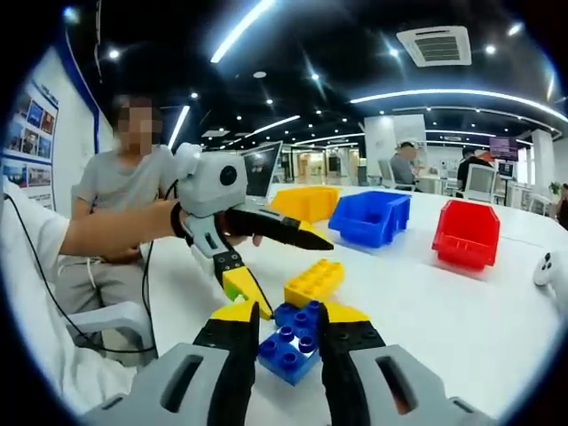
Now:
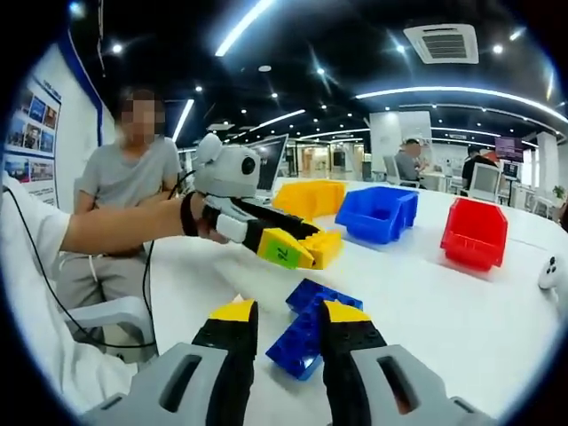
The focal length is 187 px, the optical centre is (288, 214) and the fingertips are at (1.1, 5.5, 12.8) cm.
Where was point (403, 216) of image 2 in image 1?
[395, 220]
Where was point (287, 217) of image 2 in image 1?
[284, 223]
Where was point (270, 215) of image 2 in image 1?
[264, 221]
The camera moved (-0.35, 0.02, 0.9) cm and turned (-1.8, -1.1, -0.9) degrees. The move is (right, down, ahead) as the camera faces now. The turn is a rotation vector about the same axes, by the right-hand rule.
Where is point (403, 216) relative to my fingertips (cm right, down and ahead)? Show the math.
Match in image 1: (395, 220)
Lens distortion: too large to triangulate
Estimated depth ≈ 28.6 cm
Right of the camera ≈ 20.3 cm
Down from the camera ≈ 0.5 cm
Offset = (right, down, depth) - fingertips = (20.3, 0.5, 28.6) - (1.1, 5.5, 12.8) = (19.2, -5.0, 15.8) cm
Is that point where the fingertips would close? no
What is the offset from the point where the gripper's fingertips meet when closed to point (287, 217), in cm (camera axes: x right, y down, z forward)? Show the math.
Match in image 1: (284, 223)
Lens distortion: small
Without the rotation = (284, 223) rotated by (1.8, 1.1, 0.9) degrees = (287, 217)
Parallax in x = 287 - 287 = 0 px, too small to triangulate
Estimated depth ≈ 22.8 cm
Right of the camera = (x - centre x) × depth / focal length = (287 - 288) × 22.8 / 187 = -0.1 cm
Down from the camera = (y - centre y) × depth / focal length = (217 - 214) × 22.8 / 187 = 0.4 cm
Offset = (right, down, depth) - fingertips = (-0.1, 0.4, 22.8) - (1.1, 5.5, 12.8) = (-1.2, -5.1, 10.0) cm
Is that point where the fingertips would close? no
